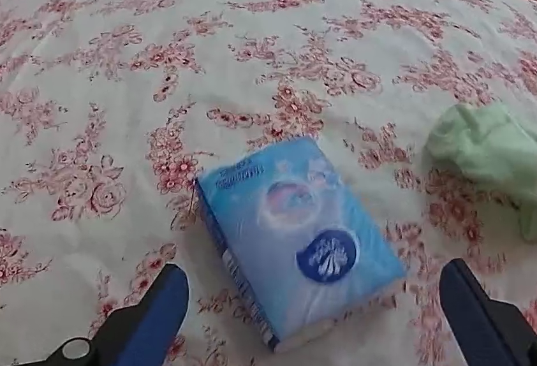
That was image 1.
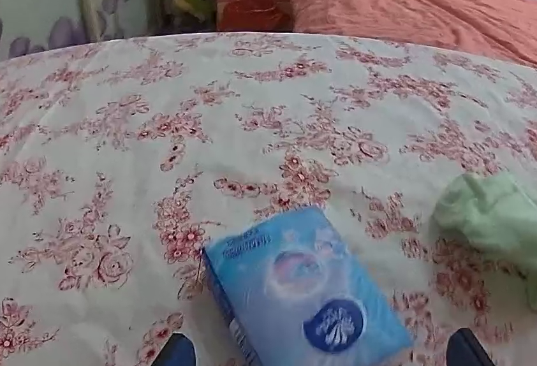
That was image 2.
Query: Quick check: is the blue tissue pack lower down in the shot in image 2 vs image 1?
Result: yes
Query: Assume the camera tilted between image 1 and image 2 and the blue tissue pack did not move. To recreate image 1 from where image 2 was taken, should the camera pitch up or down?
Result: down
